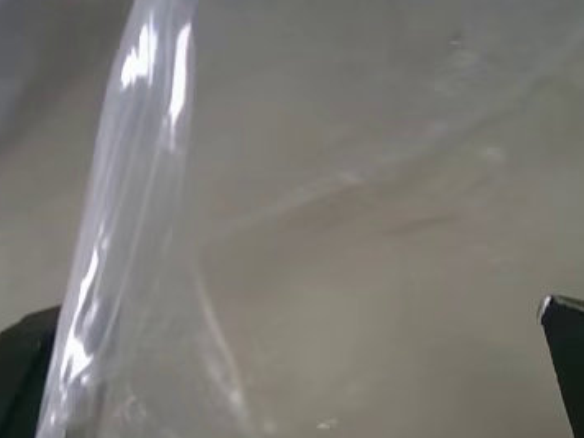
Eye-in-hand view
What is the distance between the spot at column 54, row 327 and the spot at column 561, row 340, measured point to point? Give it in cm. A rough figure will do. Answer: 7
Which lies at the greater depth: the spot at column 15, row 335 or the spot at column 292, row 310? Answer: spot at column 292, row 310
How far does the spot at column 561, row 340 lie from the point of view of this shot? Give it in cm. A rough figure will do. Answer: 10
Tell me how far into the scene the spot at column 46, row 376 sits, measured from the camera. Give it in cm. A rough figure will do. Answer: 7
